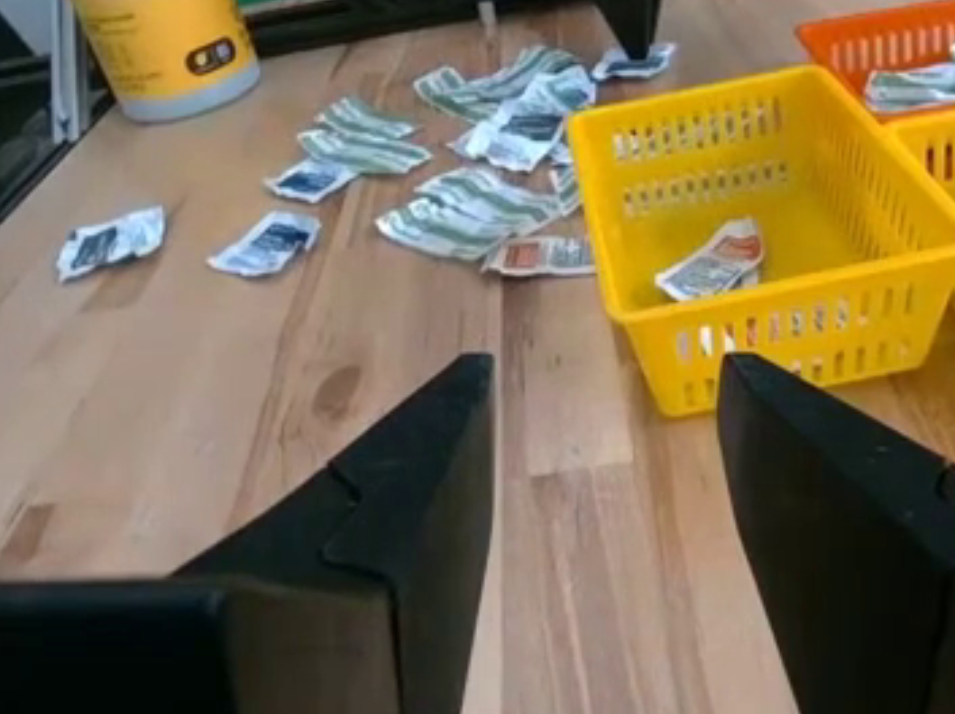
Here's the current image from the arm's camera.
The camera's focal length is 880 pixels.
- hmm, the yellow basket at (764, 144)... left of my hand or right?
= right
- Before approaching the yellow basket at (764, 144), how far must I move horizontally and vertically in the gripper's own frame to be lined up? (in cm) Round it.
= right: 9 and down: 4
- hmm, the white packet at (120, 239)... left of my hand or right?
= left
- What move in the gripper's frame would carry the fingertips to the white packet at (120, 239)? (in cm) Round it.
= left: 24, down: 11 and forward: 35
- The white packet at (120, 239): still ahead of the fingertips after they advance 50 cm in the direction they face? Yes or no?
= No
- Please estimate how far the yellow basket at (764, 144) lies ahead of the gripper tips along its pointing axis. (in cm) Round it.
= 28
